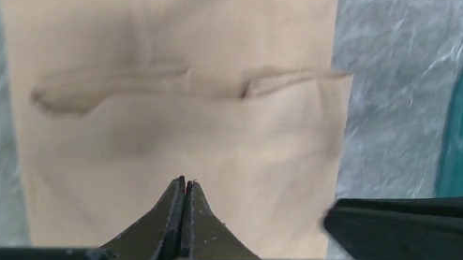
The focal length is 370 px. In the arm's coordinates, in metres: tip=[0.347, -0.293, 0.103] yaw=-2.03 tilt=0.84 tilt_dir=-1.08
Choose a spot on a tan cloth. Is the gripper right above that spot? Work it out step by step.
Tan cloth: pixel (145, 25)
Going straight down, the gripper lands at: (115, 146)
Offset right in the image ≈ 0.020 m
Offset up in the image ≈ 0.070 m
Image right, in the arm's axes = (cos(yaw), sin(yaw)) = (cos(-2.03), sin(-2.03)) = (-0.443, -0.896)
Image up, in the arm's axes = (-sin(yaw), cos(yaw)) = (0.896, -0.443)
Move = offset right × image right + offset up × image up = 0.020 × (-0.443, -0.896) + 0.070 × (0.896, -0.443) = (0.054, -0.049) m
Target = tip + move = (0.347, -0.293) + (0.054, -0.049) = (0.401, -0.342) m
Distance to move = √(0.054² + (-0.049)²) = 0.073 m
Lined up (within 0.02 m)? 0.073 ≥ 0.02, so no
